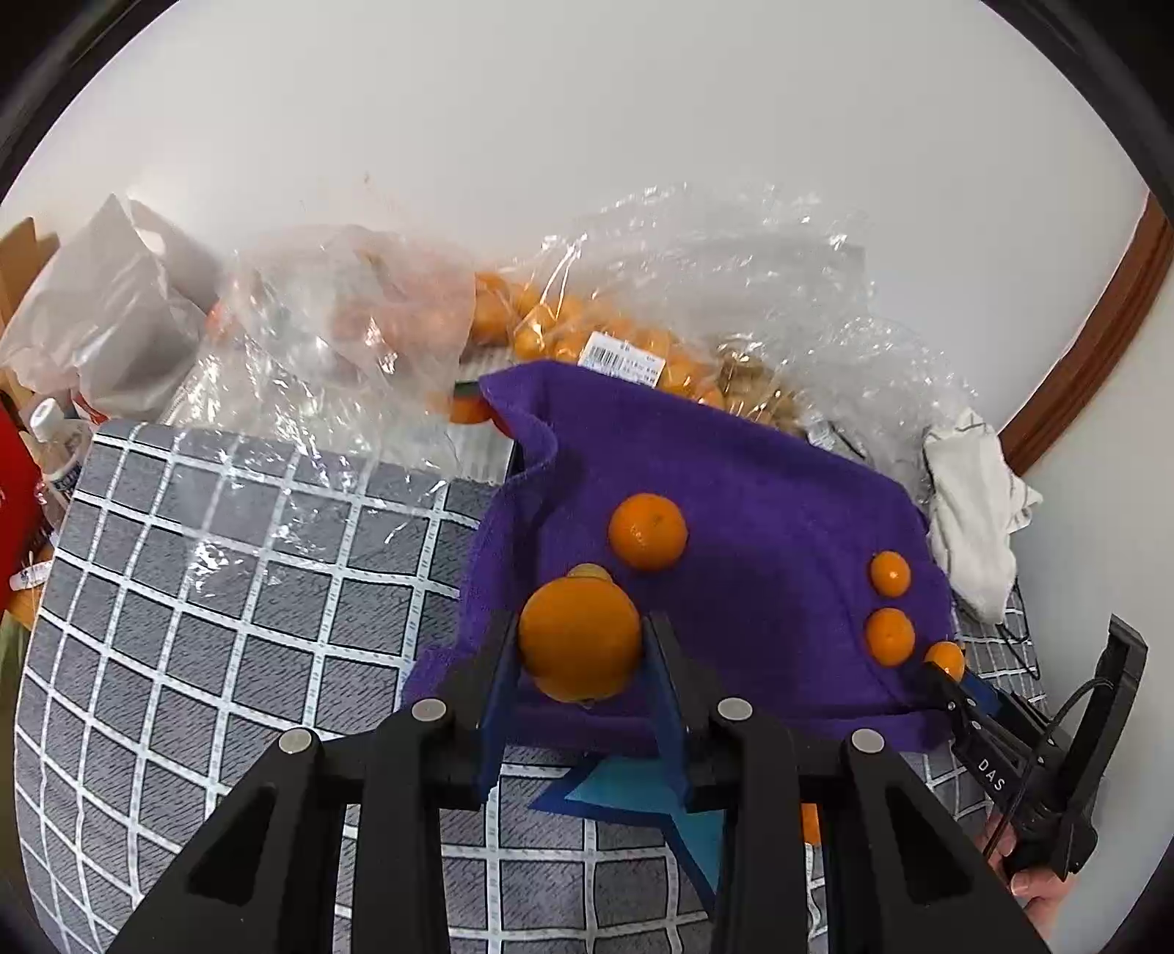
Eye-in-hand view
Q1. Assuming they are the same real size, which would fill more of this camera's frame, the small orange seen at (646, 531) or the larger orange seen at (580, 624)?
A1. The larger orange.

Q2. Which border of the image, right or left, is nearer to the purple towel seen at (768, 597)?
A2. Right.

